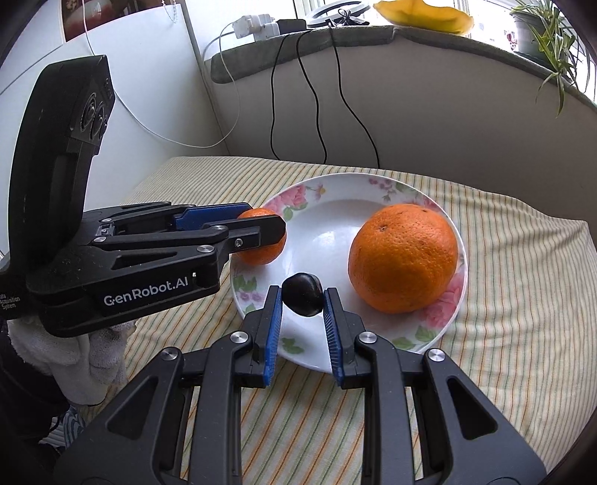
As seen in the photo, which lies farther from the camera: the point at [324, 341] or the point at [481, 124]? the point at [481, 124]
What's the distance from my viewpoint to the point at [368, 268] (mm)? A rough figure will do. 122 millimeters
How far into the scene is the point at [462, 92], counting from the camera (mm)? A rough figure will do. 244 millimeters
